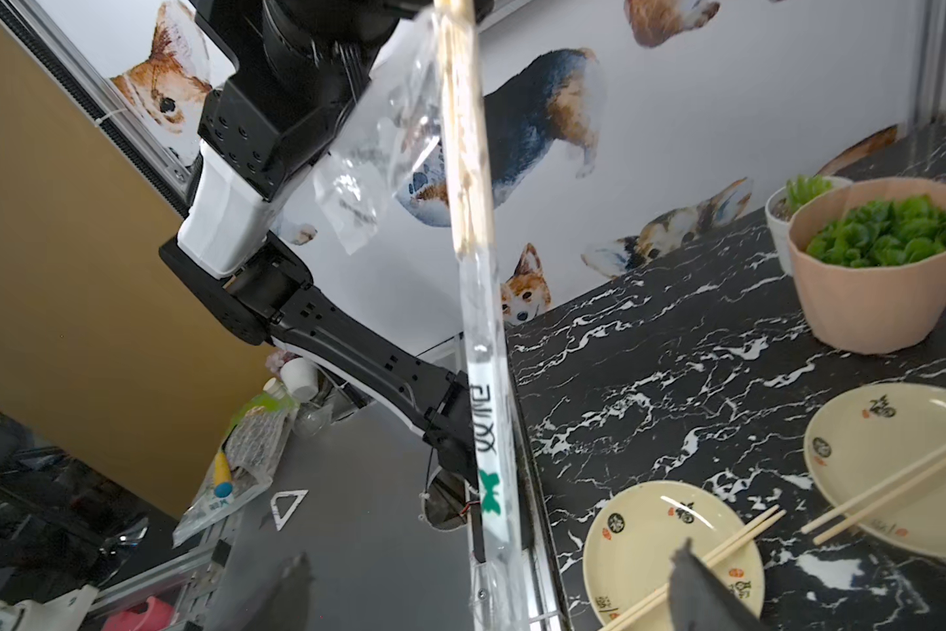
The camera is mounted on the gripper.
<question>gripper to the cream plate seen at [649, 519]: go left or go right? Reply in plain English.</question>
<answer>For alignment with the cream plate seen at [649, 519], the direction of travel is right.</answer>
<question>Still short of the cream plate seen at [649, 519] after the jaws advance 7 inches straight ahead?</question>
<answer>Yes</answer>
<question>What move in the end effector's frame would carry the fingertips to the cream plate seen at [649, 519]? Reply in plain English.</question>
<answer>The fingertips will meet the cream plate seen at [649, 519] after a gripper-frame move of 6.2 inches right, 10.6 inches down and 9.9 inches forward.</answer>
